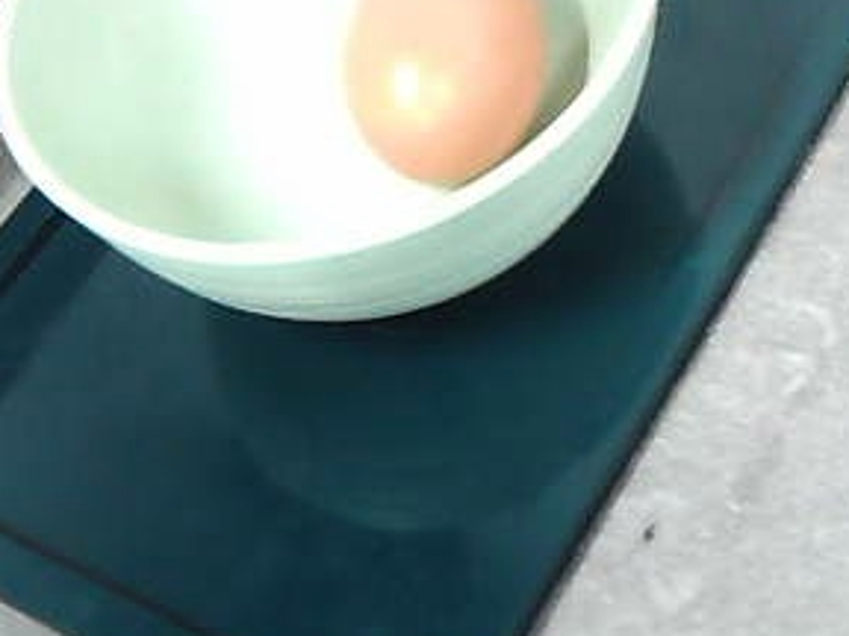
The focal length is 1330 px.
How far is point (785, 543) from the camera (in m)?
0.259
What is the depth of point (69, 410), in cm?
29.5
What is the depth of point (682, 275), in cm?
28.2
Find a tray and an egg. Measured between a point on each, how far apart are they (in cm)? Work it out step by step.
Tray: at (313, 528), depth ≈ 27.3 cm
Egg: at (446, 51), depth ≈ 26.9 cm
Offset in the image plane ≈ 10.0 cm
Depth offset = 27.3 - 26.9 = 0.4 cm
Distance = sqrt(offset in the image plane^2 + depth offset^2) = sqrt(10.0^2 + 0.4^2) = 10.0 cm
